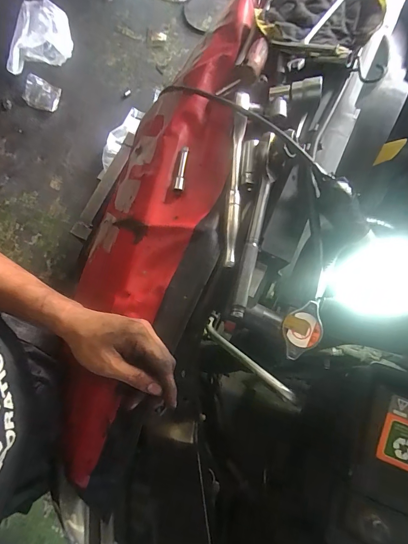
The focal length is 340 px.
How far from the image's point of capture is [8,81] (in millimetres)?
1557

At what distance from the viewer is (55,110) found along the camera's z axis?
1551 millimetres

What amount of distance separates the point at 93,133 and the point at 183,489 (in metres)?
1.548

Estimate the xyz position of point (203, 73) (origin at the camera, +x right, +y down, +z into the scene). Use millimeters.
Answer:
(-2, -289, 508)

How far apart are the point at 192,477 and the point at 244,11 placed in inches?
26.25

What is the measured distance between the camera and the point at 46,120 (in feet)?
5.130

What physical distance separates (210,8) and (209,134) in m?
1.496

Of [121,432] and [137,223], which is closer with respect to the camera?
[121,432]

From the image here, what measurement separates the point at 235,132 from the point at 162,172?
0.384 feet

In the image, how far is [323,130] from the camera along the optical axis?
0.442m

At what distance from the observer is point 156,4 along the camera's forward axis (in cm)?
163.9

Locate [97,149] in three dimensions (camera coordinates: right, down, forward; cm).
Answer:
(-48.5, -55.1, 153.3)

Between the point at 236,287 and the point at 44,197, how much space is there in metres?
1.392

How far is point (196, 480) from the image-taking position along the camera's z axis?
405 millimetres

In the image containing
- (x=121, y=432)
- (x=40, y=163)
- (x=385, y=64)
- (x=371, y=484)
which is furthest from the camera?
(x=40, y=163)

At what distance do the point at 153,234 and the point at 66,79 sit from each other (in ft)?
5.096

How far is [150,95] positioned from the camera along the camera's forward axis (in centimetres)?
160.1

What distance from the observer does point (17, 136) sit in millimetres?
1560

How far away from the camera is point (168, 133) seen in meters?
0.513

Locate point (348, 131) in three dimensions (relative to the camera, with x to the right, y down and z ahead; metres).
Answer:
(0.187, -0.183, 0.459)

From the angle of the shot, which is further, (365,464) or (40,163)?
(40,163)

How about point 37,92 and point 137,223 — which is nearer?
point 137,223

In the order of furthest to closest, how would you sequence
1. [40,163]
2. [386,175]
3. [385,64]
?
[40,163]
[386,175]
[385,64]
